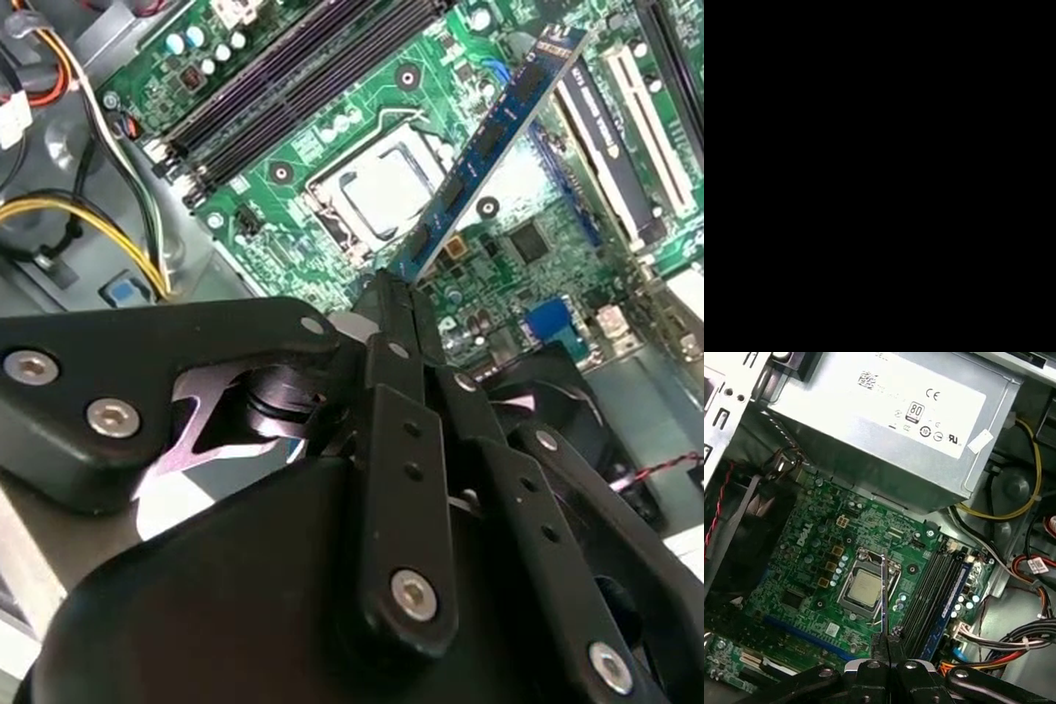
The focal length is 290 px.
Less than 50 cm between the lens and point (1054, 488)?
Yes.
Judging from the image, how far is the grey power-supply box located at (883, 417) from the socket located at (865, 586)?
My estimate is 18 cm.
how far apart point (1048, 678) and point (891, 626)
20 cm or so.
The grey power-supply box located at (883, 417) — depth?
About 17 cm from the camera.
Point (1048, 678) or point (982, 688), farther from camera?
Point (1048, 678) is farther.
If I'm looking through this camera, how far away is point (891, 626)?
Around 31 cm.
